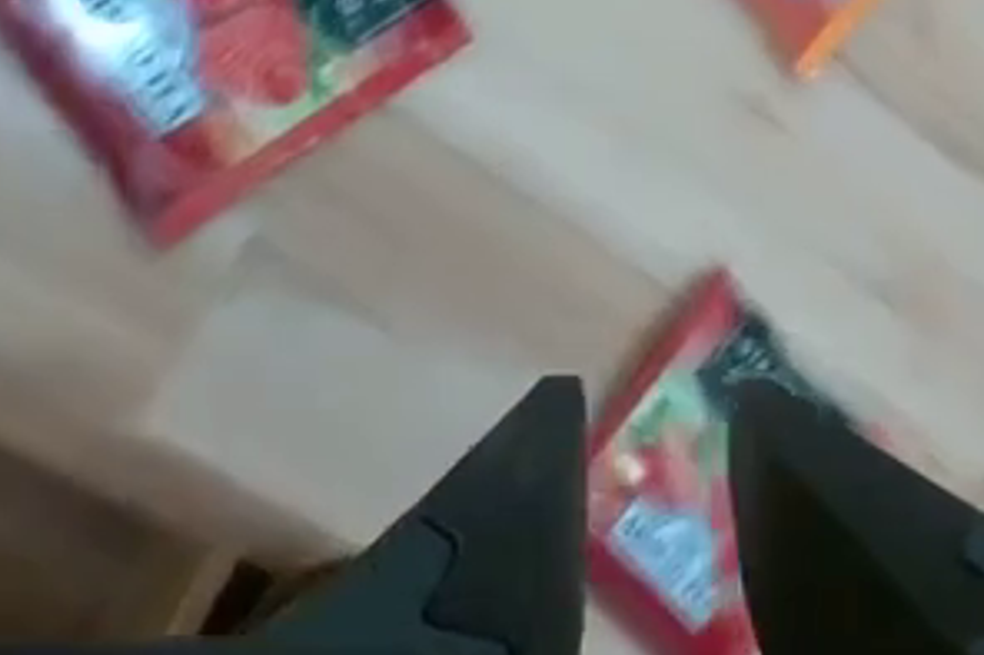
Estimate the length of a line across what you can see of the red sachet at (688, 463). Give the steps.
Real size ~ 8.4 cm
Endpoints: (649, 654), (727, 273)
Size in pixels = sqrt((727 - 649)**2 + (654 - 273)**2) = 389 px
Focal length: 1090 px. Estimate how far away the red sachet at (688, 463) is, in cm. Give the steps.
Distance from the camera = focal length * real size / size in pixels = 1090 * 8.4 / 389 = 23.5 cm
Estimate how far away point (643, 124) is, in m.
0.244
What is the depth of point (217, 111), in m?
0.198
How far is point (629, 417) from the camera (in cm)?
23.2
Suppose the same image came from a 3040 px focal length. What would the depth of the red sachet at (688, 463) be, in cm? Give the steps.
Distance from the camera = focal length * real size / size in pixels = 3040 * 8.4 / 389 = 65.6 cm
